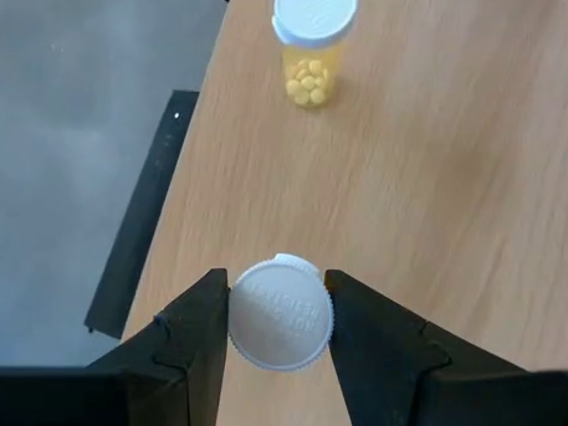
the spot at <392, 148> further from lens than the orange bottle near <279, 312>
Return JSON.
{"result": true}
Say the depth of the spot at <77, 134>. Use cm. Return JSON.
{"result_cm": 93.9}
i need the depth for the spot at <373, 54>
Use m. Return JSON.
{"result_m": 0.184}
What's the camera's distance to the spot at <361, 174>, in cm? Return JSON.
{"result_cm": 17.7}
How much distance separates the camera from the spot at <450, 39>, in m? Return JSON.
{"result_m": 0.184}
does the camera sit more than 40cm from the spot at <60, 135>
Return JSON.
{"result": true}
